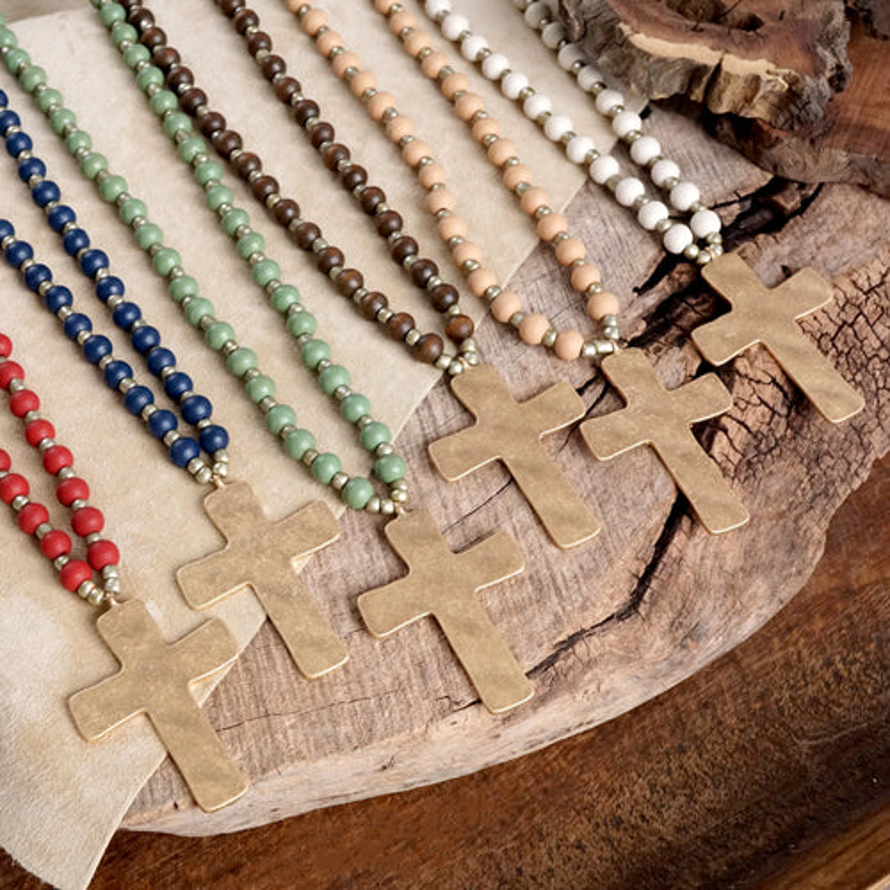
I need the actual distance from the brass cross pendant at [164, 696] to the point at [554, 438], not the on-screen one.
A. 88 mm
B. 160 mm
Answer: B.
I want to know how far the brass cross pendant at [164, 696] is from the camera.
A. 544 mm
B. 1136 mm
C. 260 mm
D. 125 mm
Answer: A.
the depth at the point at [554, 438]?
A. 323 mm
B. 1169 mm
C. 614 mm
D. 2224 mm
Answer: C.
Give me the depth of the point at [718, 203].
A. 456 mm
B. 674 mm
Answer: B.
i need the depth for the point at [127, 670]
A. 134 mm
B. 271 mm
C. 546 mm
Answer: C.
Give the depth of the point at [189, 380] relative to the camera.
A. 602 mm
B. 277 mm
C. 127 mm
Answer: A.
